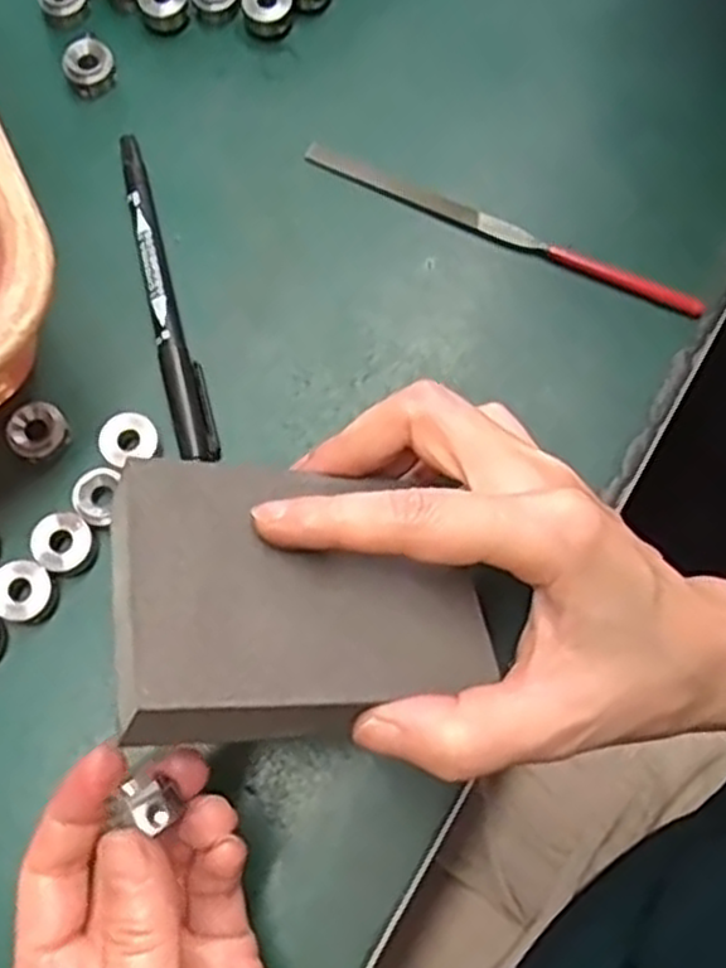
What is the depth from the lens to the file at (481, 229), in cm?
33.3
